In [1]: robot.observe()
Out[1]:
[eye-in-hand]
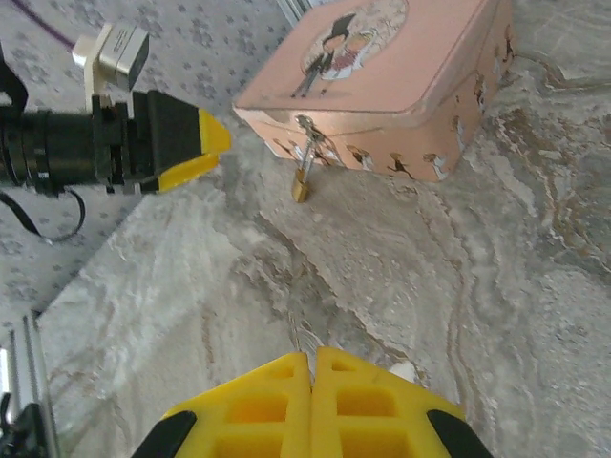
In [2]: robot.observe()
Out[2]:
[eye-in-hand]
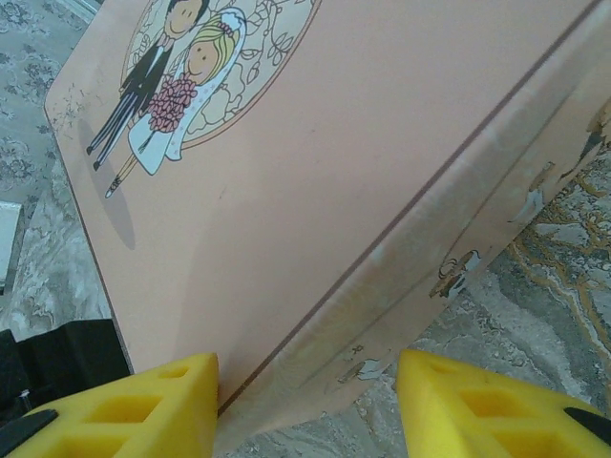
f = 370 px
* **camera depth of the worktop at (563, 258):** 13.4 cm.
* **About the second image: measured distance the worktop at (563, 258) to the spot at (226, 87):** 13.6 cm.
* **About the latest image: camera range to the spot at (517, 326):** 13.6 cm.
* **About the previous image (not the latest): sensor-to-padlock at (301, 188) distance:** 39.3 cm.
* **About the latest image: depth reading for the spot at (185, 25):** 15.8 cm.
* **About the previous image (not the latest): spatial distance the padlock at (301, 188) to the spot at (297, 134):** 5.6 cm.
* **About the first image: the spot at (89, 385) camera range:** 42.7 cm.
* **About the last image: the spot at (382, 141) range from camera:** 9.0 cm.
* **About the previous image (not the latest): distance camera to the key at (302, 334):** 31.7 cm.
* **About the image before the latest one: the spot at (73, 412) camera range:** 41.6 cm.
